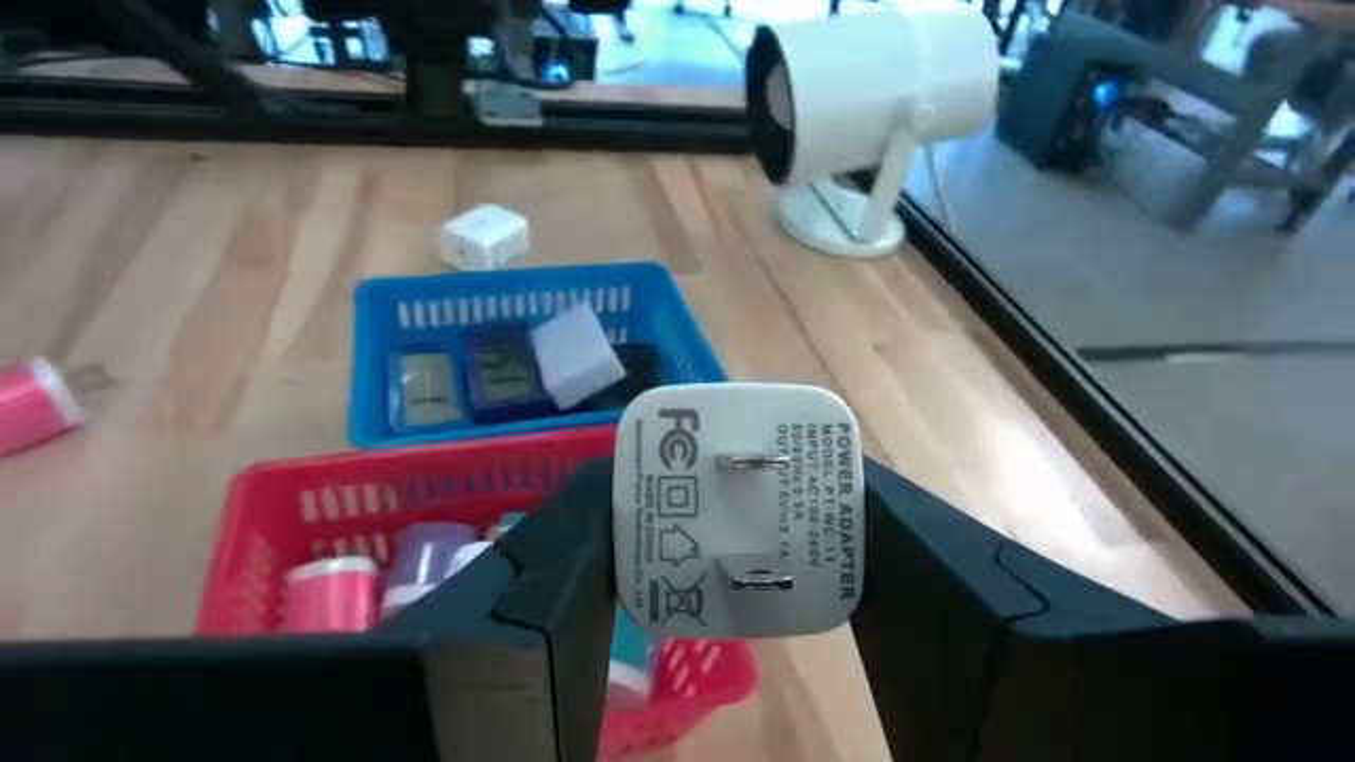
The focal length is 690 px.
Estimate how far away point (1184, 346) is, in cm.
202.3
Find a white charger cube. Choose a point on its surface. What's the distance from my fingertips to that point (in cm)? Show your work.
Where the fingertips would meet: pixel (740, 492), depth ≈ 10.9 cm
White charger cube: pixel (735, 509), depth ≈ 9.1 cm
Forward = object depth - fingertip depth = 9.1 - 10.9 = -1.8 cm
Right of the fingertips ≈ -0.2 cm
Down from the fingertips ≈ -0.1 cm
Straight-line distance = sqrt(forward^2 + right^2 + down^2) = sqrt((-1.8)^2 + (-0.2)^2 + (-0.1)^2) = 1.8 cm
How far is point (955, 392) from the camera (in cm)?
41.2
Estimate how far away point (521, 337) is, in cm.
34.9
